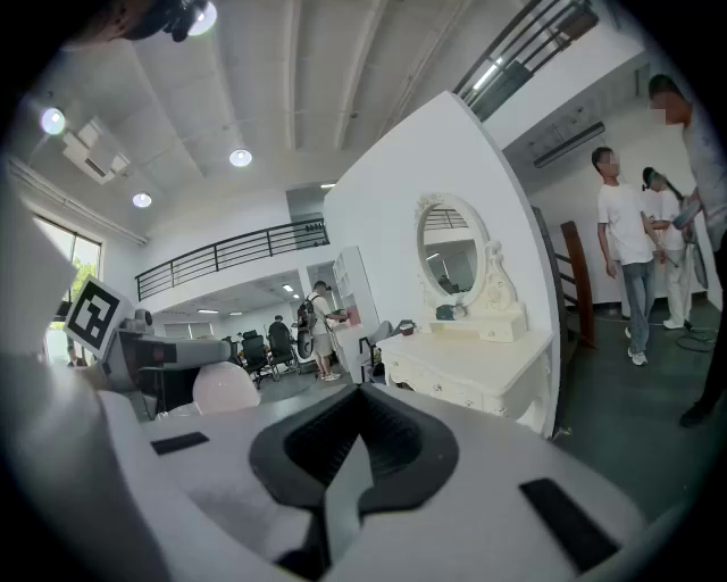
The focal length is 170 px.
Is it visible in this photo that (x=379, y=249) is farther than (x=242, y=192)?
No

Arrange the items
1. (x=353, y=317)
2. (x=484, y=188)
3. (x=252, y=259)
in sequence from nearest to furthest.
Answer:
(x=484, y=188), (x=353, y=317), (x=252, y=259)

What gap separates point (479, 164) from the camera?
1.838 feet

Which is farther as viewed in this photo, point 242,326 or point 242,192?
point 242,326

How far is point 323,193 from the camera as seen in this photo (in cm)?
468.9

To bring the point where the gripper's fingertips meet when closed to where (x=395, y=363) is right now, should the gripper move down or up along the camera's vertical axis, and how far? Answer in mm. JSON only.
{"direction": "down", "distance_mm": 349}

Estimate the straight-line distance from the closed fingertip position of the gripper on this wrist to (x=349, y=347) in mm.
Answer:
2193

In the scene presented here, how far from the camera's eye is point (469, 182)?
639mm

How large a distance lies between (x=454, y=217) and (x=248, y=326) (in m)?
6.323

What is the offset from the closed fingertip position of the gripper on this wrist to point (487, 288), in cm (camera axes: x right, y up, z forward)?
(59.1, 9.7, 59.3)

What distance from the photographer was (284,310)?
5.357 m

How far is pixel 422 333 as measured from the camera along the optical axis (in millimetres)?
1114

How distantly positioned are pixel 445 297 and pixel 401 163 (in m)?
0.979

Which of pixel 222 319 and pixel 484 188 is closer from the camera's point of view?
pixel 484 188

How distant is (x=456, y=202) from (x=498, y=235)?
26.6 centimetres

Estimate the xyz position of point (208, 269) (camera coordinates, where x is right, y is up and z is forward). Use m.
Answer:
(-4.007, 0.713, 3.528)

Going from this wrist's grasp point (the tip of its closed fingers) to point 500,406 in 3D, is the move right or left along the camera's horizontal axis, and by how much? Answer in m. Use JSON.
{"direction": "right", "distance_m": 0.381}

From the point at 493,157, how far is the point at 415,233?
65.4 cm

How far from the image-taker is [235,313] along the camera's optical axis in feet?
17.023

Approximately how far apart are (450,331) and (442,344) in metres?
0.197

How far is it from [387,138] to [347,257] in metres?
1.515

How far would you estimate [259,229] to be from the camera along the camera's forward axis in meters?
3.957

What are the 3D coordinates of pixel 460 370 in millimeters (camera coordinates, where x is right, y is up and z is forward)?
(337, -251, 521)

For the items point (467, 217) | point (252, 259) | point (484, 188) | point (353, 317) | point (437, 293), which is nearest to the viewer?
point (484, 188)

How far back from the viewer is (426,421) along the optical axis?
6.1cm

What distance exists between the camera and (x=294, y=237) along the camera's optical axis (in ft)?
13.548

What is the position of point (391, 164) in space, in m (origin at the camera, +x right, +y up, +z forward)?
(0.219, 1.037, 1.129)
